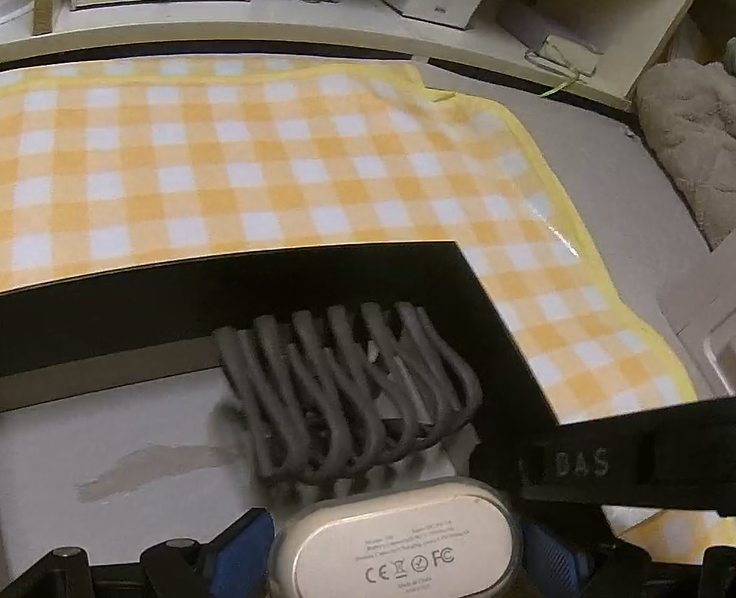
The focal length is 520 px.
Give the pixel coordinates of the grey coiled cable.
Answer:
[349, 395]

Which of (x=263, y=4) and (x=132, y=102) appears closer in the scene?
(x=132, y=102)

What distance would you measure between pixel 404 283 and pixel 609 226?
0.308 m

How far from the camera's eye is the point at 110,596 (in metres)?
0.084

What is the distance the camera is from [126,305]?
0.522ft

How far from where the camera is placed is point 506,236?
1.064 ft

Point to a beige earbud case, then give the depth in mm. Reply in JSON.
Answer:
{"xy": [395, 559], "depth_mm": 119}

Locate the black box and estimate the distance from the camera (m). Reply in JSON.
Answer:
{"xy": [202, 286], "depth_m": 0.169}

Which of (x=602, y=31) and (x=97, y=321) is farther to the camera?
(x=602, y=31)

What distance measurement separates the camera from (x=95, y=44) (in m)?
0.347

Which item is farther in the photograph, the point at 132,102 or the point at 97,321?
the point at 132,102

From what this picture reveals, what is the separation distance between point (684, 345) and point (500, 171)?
222 mm

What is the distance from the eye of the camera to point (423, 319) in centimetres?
21.2

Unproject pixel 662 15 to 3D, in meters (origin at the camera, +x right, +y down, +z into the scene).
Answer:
(0.376, -0.404, 0.544)

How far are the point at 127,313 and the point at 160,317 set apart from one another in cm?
1.3

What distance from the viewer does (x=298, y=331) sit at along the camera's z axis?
7.01 inches

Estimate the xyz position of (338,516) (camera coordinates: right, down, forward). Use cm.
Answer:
(-0.8, 5.5, 12.4)

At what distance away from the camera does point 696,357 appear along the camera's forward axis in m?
0.385

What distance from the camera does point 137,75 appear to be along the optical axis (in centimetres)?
30.1

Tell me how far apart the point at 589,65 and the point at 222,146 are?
557mm
